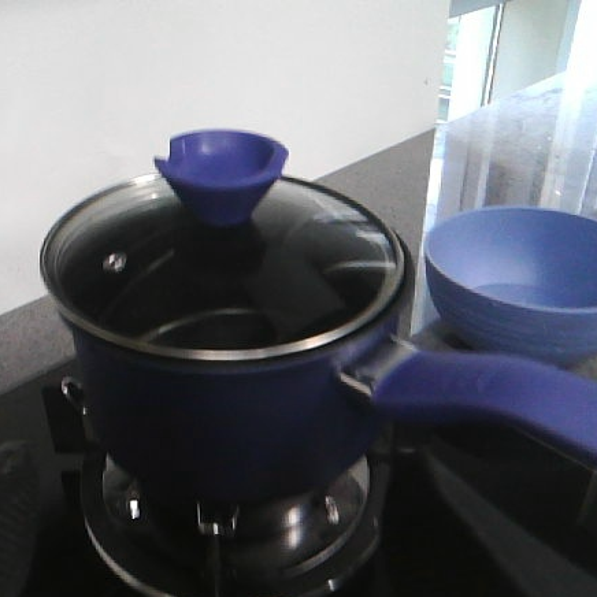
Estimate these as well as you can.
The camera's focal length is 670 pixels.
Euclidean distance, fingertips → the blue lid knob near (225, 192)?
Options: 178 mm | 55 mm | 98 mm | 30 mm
178 mm
